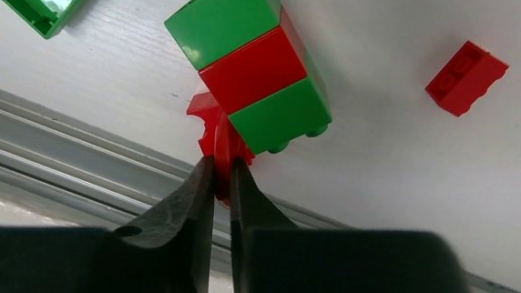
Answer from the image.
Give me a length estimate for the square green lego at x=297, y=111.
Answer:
I make the square green lego at x=297, y=111 about 1.3 inches.
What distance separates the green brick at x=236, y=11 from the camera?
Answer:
4.3 inches or so.
